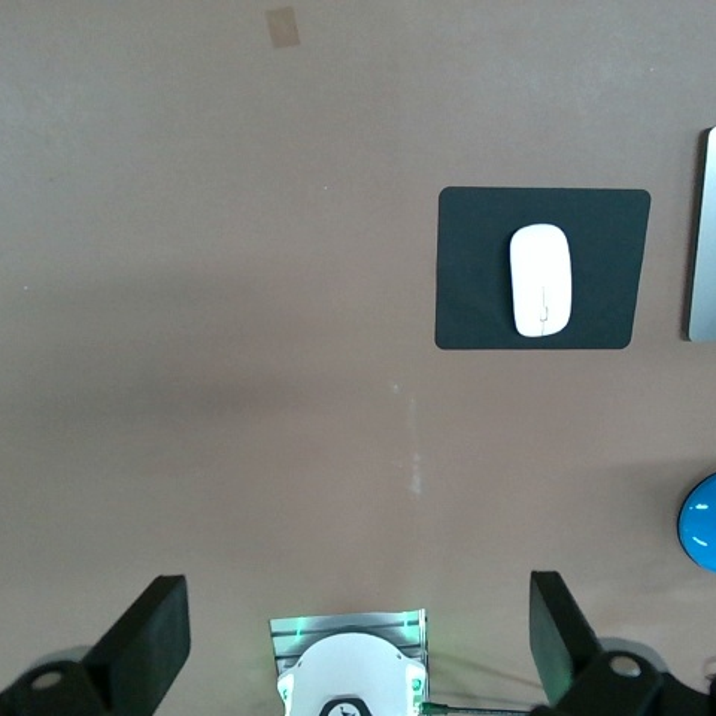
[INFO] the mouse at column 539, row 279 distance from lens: 55.9 cm
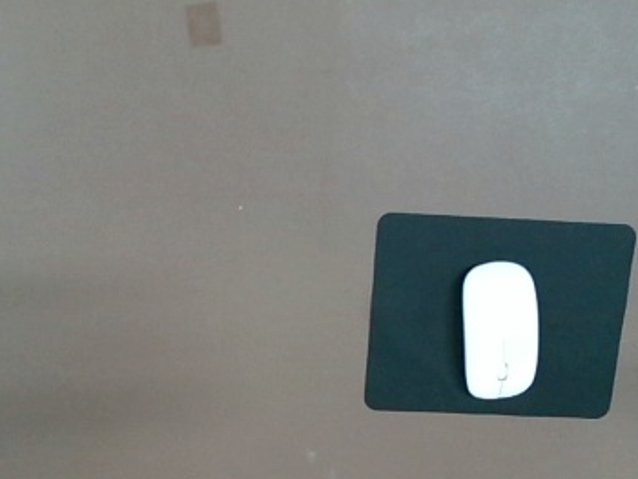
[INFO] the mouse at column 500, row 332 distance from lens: 55.1 cm
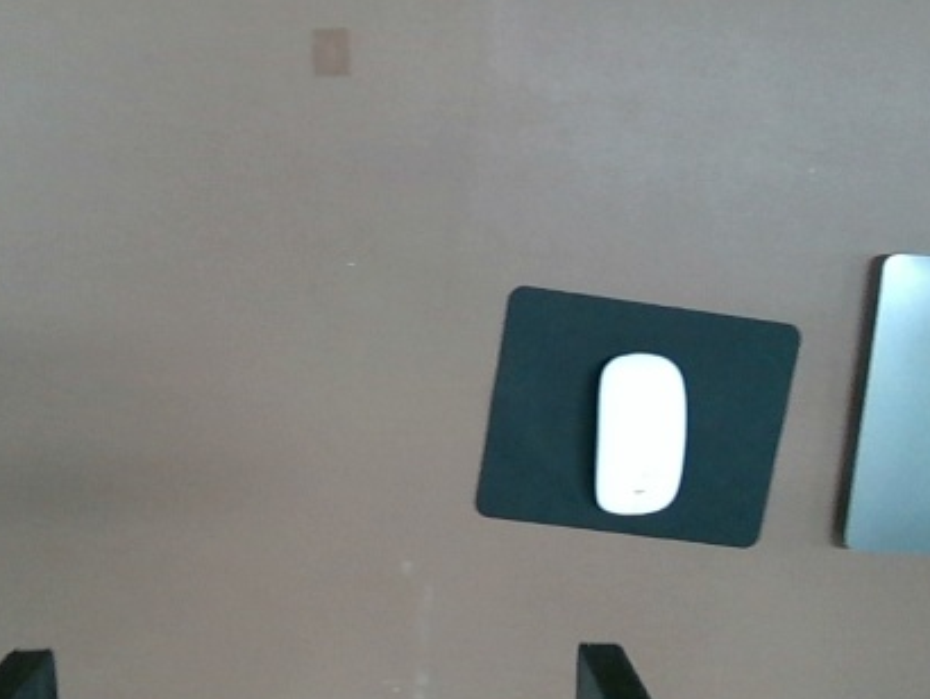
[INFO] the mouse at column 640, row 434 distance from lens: 58.7 cm
